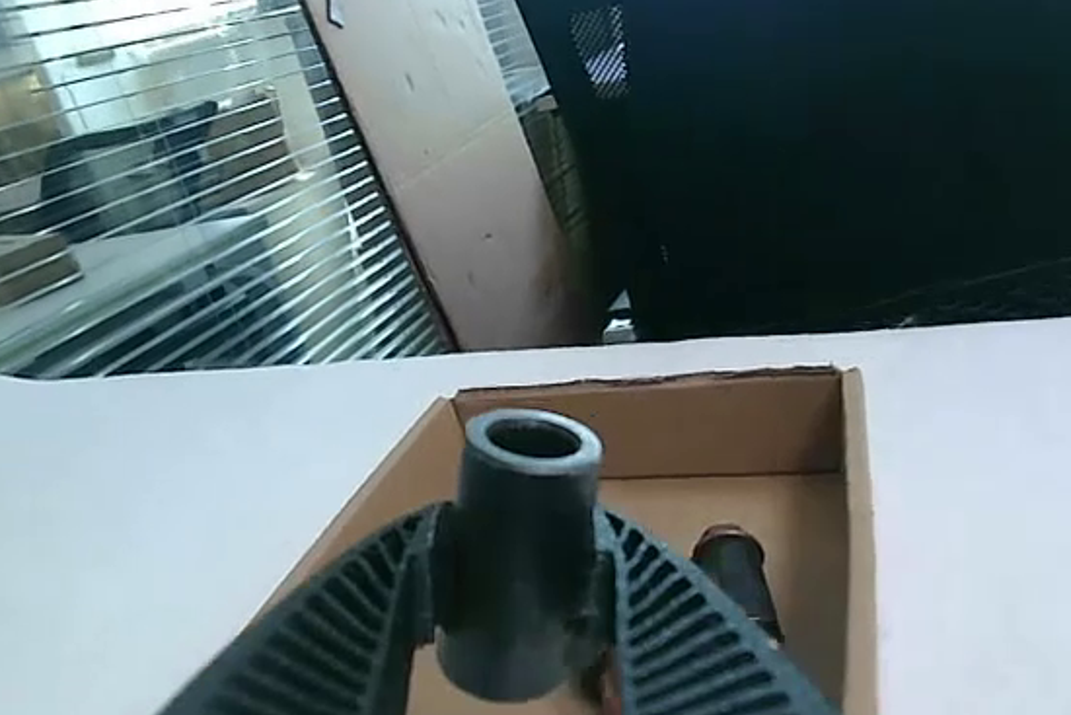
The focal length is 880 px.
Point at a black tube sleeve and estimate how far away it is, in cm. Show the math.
Location: (524, 602)
Edge pixels: (505, 700), (536, 411)
Size in pixels = √((536 - 505)² + (700 - 411)²) = 291 px
Physical size ≈ 4.2 cm
Distance = focal length × physical size / size in pixels = 880 × 4.2 / 291 = 12.7 cm
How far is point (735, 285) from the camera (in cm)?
67.5
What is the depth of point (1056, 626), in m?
0.232
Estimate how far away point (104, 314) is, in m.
1.010
